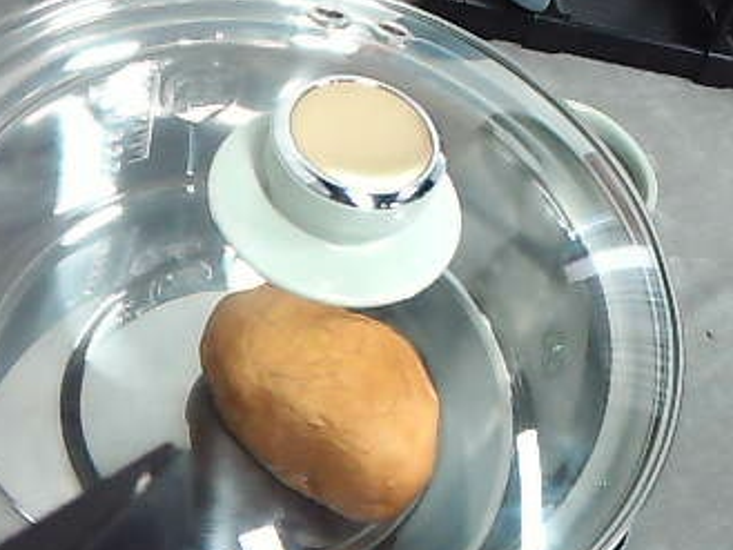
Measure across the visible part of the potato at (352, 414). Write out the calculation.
True size ≈ 8.9 cm
Edge pixels: (206, 331), (436, 462)
Apparent size = sqrt((436 - 206)^2 + (462 - 331)^2) = 265 px
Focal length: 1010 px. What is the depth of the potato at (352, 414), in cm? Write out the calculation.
Depth = focal length * true size / apparent size = 1010 * 8.9 / 265 = 33.9 cm
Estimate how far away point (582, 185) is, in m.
0.384
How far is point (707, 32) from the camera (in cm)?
67.1
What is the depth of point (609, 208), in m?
0.379
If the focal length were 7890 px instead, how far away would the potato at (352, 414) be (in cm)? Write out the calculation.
Depth = focal length * true size / apparent size = 7890 * 8.9 / 265 = 265.0 cm
